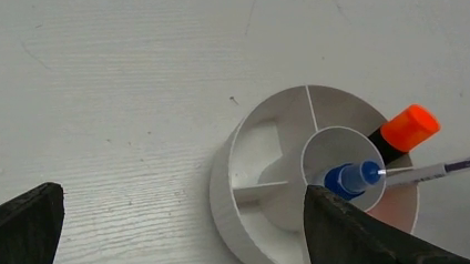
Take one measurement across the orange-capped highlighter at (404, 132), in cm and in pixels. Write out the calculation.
Actual size ≈ 2.6 cm
Opposite edges: (394, 117), (414, 147)
Size in pixels = √((414 - 394)² + (147 - 117)²) = 36 px
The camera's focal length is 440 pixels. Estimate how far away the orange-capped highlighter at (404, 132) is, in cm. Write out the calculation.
Distance from the camera = focal length · actual size / size in pixels = 440 · 2.6 / 36 = 31.8 cm
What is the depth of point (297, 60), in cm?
45.3
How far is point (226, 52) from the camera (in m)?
0.44
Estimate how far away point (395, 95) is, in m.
0.46
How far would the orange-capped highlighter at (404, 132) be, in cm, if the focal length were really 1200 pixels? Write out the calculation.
Distance from the camera = focal length · actual size / size in pixels = 1200 · 2.6 / 36 = 86.7 cm
